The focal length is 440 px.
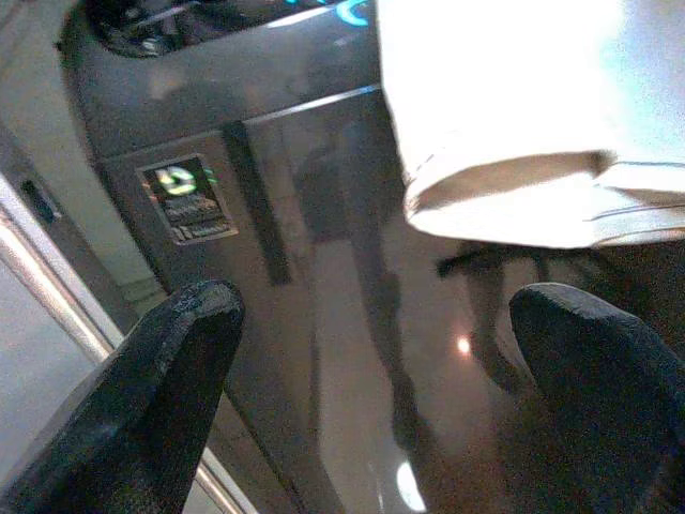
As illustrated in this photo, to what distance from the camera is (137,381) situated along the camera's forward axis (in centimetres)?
6.2

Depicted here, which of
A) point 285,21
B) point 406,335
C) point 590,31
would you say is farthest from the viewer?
point 406,335

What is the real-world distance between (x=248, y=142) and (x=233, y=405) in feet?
0.885

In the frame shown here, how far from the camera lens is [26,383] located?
0.265m

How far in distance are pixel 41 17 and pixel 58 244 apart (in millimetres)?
138

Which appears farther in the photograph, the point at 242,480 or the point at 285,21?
the point at 242,480

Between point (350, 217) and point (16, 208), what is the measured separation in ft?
0.705

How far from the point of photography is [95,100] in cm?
27.3

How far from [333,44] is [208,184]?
0.121 metres

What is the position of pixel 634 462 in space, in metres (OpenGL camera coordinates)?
(0.042, -0.030, -0.065)

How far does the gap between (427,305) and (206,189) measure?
197 mm

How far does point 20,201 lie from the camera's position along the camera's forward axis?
27.6 cm

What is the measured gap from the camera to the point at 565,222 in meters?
0.233

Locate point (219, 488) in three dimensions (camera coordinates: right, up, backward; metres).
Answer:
(-0.128, -0.232, -0.441)

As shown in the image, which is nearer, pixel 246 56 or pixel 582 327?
pixel 582 327

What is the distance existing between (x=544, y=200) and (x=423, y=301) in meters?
0.156

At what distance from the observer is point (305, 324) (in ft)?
1.214

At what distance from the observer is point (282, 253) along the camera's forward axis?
1.078 feet

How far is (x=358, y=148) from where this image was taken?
0.287 m

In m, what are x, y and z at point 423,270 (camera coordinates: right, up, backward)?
(0.060, -0.009, -0.344)

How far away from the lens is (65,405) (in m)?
0.060

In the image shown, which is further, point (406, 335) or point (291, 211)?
point (406, 335)

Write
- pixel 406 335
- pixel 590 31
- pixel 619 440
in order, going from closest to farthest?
pixel 619 440 < pixel 590 31 < pixel 406 335
